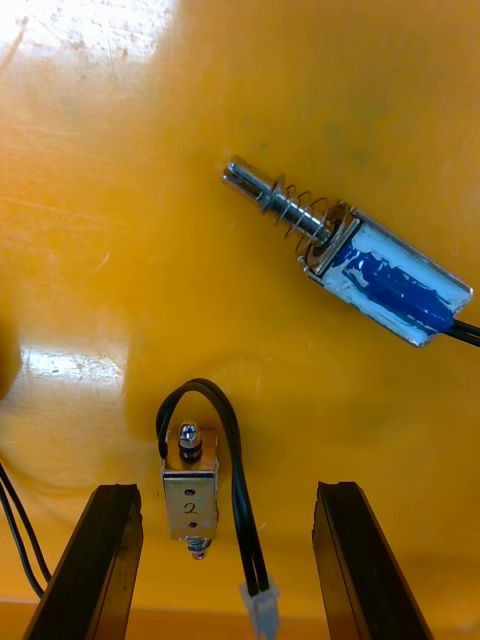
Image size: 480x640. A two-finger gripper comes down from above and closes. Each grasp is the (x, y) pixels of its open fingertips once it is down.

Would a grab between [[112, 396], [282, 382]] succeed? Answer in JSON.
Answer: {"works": false, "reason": "slips"}

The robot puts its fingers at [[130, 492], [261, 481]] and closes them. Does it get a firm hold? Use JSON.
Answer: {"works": true}

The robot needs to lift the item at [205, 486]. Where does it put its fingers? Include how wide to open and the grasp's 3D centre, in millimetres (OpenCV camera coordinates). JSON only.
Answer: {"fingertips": [[124, 452], [279, 447]], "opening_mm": 43, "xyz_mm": [-8, 39, 110]}

